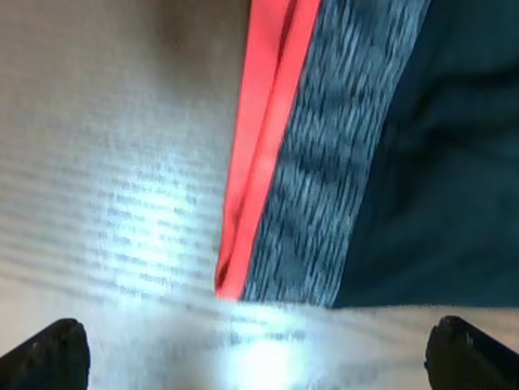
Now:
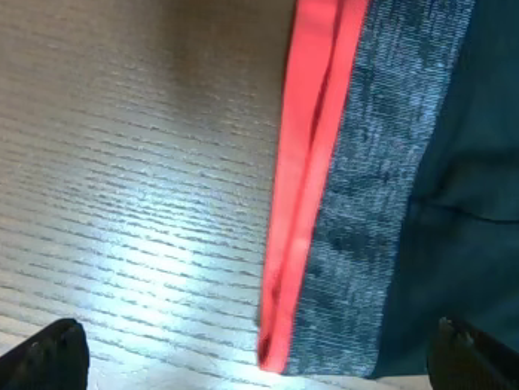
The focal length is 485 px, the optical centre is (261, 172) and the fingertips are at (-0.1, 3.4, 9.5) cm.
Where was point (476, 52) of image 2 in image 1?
out of view
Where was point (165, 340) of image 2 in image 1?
[161, 278]
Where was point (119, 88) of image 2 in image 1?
[100, 11]
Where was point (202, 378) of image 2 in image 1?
[201, 317]
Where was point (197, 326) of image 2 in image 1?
[193, 263]
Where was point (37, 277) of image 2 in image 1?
[24, 217]
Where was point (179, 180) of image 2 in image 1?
[168, 110]
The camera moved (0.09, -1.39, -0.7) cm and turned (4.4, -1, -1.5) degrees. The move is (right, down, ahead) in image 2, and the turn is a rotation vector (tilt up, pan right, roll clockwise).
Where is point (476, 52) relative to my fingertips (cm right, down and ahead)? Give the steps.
In image 1: out of view, so can't triangulate
Estimated depth ~ 19.7 cm
Right of the camera = (x - centre x) * depth / focal length = (476 - 261) * 19.7 / 485 = 8.7 cm
Down from the camera = (y - centre y) * depth / focal length = (52 - 172) * 19.7 / 485 = -4.9 cm
Offset = (right, down, depth) - fingertips = (8.7, -4.9, 19.7) - (-0.1, 3.4, 9.5) = (8.8, -8.3, 10.2) cm
Between the fingers? no
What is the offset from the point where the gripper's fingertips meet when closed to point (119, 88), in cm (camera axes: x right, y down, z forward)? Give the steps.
In image 1: (100, 11)
Lens distortion: small
With the camera's turn undone = (100, 11) rotated by (-4.4, 1, 1.5) degrees = (116, 48)
Parallax in y = 48 - 88 = -40 px
Pixels from centre = 48 - 172 = -124 px
Depth = (focal length * move down - pixels from centre * move ahead) / parallax = (485 * (-1.39) - (-124) * (-0.7)) / (-40) = (-674.15 - 86.8) / (-40) = -760.95 / (-40) = 19.0 cm
Right of the camera = (x - centre x) * depth / focal length = (119 - 261) * 19.0 / 485 = -5.6 cm
Down from the camera = (y - centre y) * depth / focal length = (88 - 172) * 19.0 / 485 = -3.3 cm
Offset = (right, down, depth) - fingertips = (-5.6, -3.3, 19.0) - (-0.1, 3.4, 9.5) = (-5.5, -6.7, 9.5) cm
Between the fingers? no
